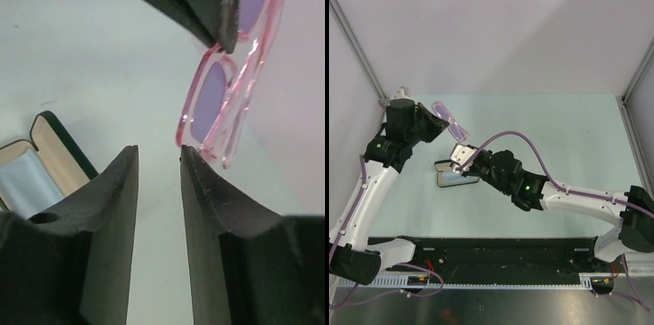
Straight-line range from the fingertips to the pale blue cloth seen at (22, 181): 317 millimeters.
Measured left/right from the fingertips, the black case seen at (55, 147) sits 119 millimeters to the left.
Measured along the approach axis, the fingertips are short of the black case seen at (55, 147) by 138 millimeters.
